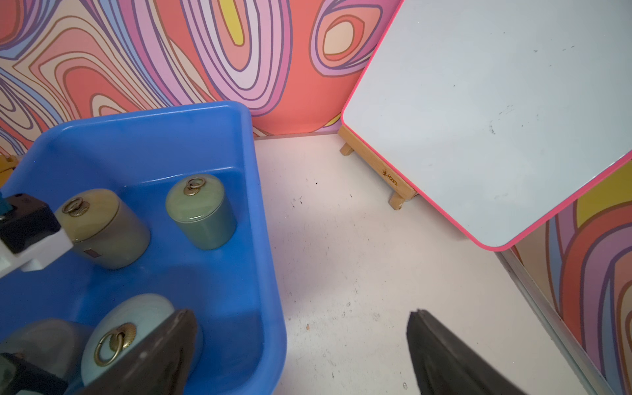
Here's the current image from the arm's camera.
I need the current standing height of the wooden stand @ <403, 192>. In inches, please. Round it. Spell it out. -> Two inches
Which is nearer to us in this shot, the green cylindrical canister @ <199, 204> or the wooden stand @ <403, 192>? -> The green cylindrical canister
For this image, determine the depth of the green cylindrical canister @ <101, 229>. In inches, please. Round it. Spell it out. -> Eleven inches
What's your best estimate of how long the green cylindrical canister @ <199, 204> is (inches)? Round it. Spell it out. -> Four inches
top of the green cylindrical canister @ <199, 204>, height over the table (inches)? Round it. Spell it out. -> Four inches
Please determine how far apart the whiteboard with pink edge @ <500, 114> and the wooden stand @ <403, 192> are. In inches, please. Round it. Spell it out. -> Six inches
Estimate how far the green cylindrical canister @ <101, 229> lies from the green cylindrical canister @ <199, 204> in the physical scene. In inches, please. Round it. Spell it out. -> Five inches
